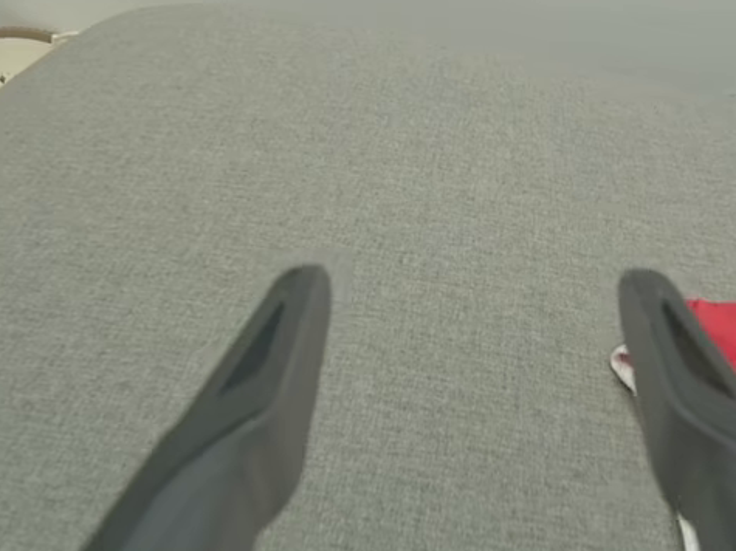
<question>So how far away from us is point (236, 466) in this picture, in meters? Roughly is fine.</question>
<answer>0.08 meters</answer>
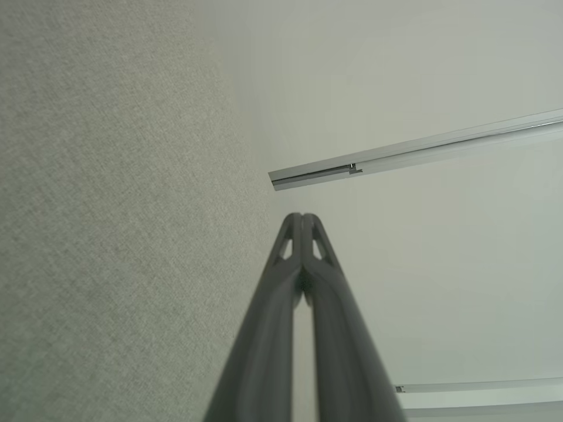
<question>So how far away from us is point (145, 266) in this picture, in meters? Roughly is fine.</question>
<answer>0.20 meters</answer>
